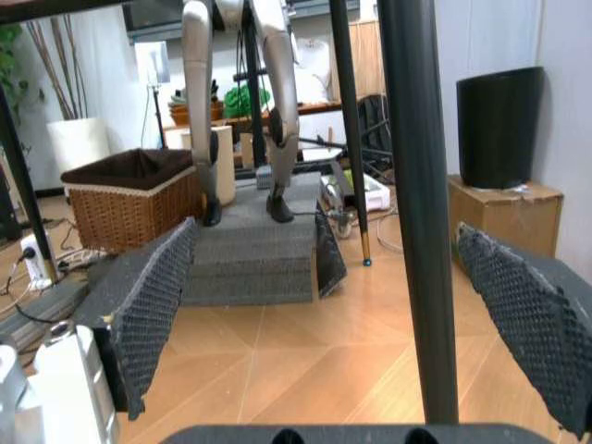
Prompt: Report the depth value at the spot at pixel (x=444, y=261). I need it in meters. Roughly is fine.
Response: 0.28 meters.

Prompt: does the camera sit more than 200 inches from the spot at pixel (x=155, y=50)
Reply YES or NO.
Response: NO.

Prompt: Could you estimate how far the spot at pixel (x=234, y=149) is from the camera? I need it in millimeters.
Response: 2277 millimeters.

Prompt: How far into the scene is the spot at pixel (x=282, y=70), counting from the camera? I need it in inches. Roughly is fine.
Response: 37 inches.

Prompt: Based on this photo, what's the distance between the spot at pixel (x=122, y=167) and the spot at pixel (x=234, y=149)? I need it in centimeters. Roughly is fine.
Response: 114 centimeters.

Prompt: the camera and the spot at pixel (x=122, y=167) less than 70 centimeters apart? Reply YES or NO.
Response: NO.

